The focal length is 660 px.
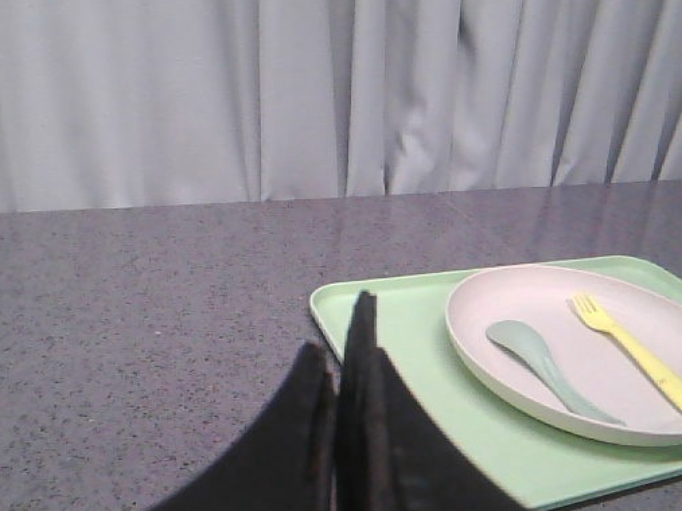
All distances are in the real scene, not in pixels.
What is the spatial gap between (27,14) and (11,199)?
18.9cm

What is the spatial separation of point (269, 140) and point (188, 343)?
31.0 centimetres

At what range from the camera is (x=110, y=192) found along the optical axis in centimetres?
72.4

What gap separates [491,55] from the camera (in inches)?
31.39

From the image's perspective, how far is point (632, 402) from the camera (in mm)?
481

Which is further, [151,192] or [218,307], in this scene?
[151,192]

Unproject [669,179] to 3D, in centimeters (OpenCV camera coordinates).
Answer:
(49.5, -11.5, 99.3)

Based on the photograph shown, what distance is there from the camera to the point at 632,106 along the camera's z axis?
0.915 meters

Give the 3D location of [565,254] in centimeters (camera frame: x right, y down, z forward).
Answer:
(24.5, -0.1, 71.7)

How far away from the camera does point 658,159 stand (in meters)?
0.984

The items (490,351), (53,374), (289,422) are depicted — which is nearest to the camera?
(289,422)

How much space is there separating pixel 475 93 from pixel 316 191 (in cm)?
23.5

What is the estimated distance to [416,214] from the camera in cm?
78.5

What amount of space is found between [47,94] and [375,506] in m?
0.676

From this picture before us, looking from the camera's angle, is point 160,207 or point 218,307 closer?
point 218,307

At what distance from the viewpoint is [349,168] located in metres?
0.807

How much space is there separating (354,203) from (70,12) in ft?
1.189

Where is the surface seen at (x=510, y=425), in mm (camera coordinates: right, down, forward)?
(115, 115, 449)

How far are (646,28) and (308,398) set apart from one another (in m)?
0.915

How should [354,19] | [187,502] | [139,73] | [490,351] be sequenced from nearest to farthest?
[187,502]
[490,351]
[139,73]
[354,19]

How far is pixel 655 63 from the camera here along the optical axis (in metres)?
0.880

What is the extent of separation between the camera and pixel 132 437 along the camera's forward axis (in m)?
0.415

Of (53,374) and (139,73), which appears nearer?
(53,374)
